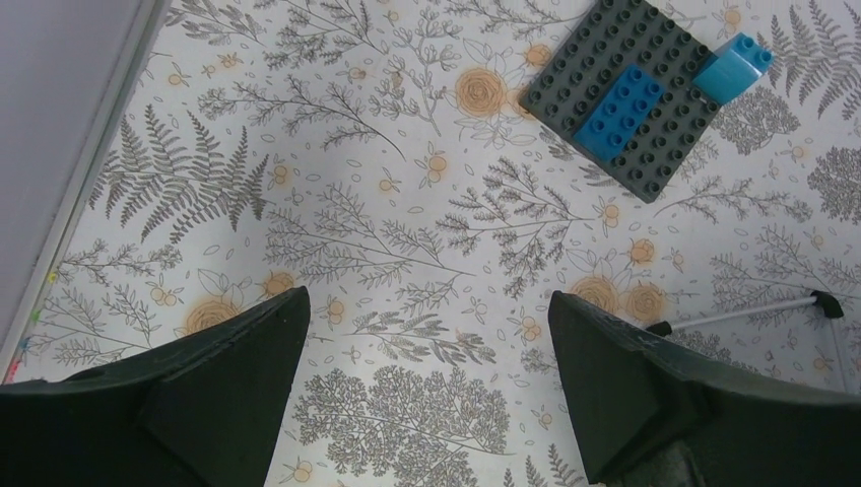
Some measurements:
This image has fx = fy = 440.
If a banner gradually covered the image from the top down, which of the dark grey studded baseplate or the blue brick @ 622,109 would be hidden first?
the dark grey studded baseplate
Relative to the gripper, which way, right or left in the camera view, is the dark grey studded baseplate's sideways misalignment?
right
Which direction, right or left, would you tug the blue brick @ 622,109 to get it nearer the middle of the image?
left
